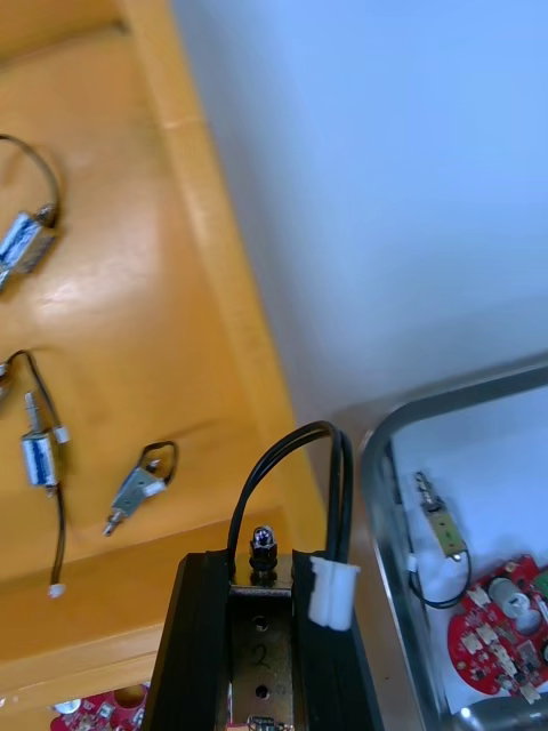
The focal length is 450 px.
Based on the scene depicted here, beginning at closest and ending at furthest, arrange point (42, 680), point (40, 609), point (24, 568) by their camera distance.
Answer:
point (42, 680) → point (40, 609) → point (24, 568)

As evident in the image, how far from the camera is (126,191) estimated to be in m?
0.23

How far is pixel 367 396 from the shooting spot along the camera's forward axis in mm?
254

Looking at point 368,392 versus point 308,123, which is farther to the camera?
point 368,392

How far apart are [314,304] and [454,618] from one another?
0.21 metres

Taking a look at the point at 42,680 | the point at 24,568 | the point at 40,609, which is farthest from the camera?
the point at 24,568

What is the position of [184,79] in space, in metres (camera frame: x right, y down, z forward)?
(-0.028, -0.099, 0.161)

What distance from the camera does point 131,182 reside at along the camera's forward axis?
23.1 cm

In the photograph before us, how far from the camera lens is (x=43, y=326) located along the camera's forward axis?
24.6 cm

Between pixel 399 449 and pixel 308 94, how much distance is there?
0.20 m

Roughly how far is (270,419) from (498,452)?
0.15 meters

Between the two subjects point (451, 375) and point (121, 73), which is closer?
point (121, 73)

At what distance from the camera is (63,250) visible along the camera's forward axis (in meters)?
0.24

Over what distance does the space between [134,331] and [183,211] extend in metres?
0.07

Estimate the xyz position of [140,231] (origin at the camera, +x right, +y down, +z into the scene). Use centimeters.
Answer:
(-6.4, -6.5, 23.5)

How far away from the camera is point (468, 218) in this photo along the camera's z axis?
9.28 inches

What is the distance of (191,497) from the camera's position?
10.49 inches

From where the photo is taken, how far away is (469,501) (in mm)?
265

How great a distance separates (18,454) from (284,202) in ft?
0.69

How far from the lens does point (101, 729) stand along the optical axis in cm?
28.4

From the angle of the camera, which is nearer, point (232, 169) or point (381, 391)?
point (232, 169)

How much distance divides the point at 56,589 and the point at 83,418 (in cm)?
9.0

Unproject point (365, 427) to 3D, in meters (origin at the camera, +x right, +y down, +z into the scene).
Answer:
(0.059, 0.042, 0.258)
